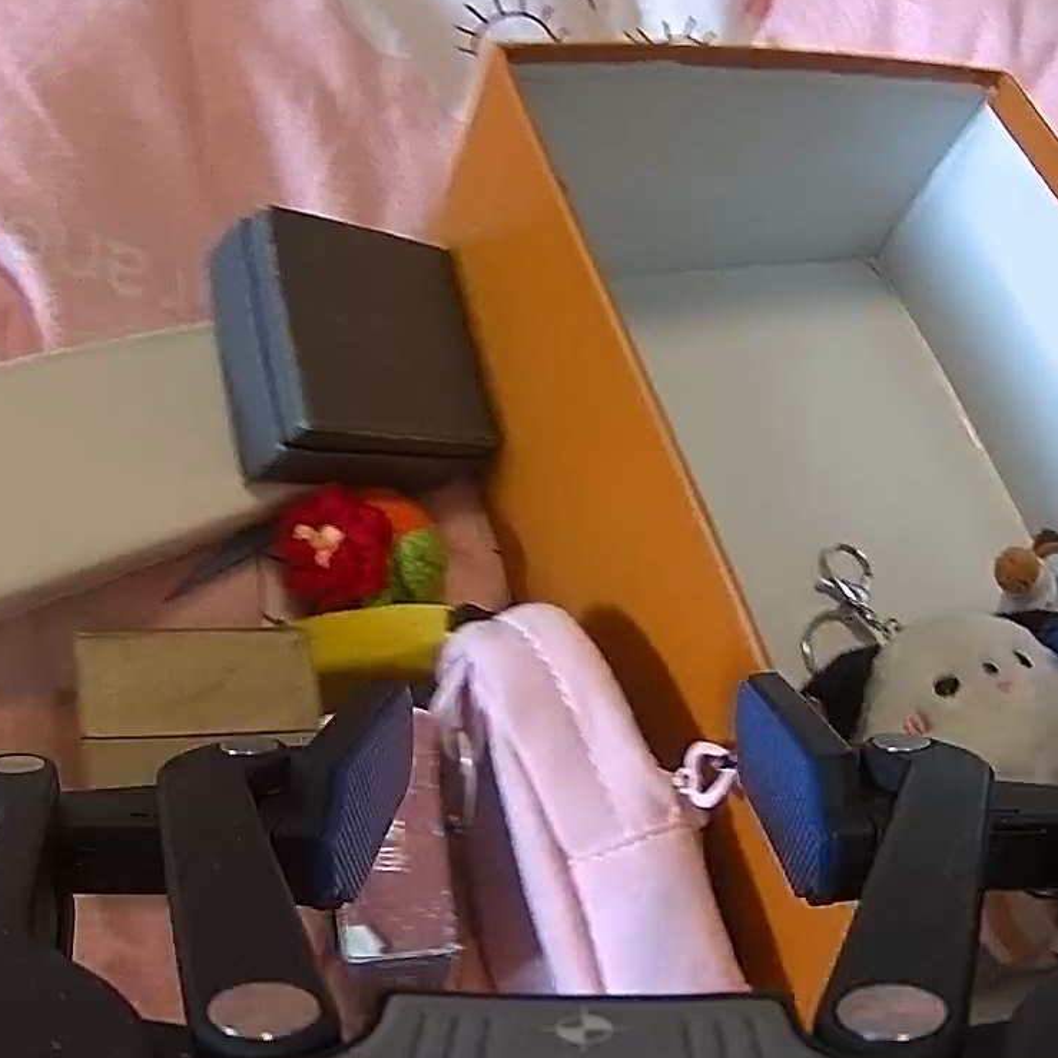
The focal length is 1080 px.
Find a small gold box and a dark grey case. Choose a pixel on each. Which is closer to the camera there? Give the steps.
Small gold box: pixel (192, 683), depth: about 23.1 cm
Dark grey case: pixel (348, 364), depth: about 28.8 cm
Depths: 23.1 < 28.8
Answer: small gold box
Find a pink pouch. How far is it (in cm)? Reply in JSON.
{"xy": [563, 778], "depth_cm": 21.5}
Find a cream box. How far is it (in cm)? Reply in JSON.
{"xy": [46, 463], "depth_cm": 24.2}
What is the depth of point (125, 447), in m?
0.26
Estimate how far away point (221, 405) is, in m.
0.29
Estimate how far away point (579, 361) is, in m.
0.26
